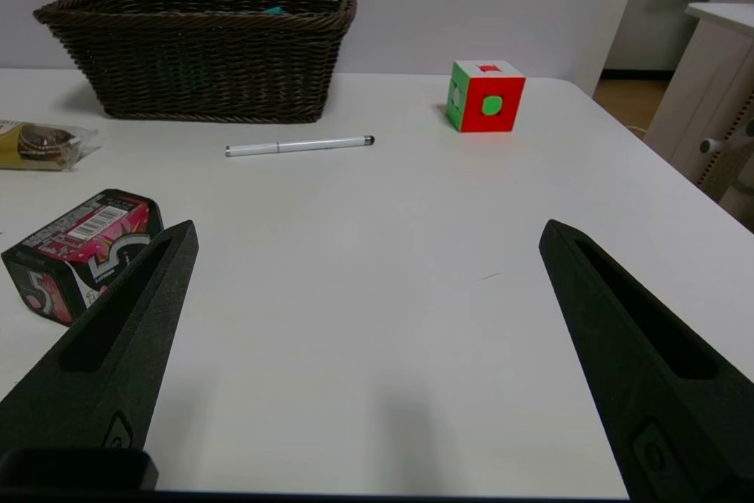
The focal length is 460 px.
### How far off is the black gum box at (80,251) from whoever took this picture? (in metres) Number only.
0.230

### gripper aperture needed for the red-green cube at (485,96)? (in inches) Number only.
2.9

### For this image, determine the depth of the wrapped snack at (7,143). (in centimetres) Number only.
36.9

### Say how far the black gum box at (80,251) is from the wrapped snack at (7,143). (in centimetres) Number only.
21.4

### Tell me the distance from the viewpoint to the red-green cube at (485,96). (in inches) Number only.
17.5

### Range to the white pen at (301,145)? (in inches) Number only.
16.5

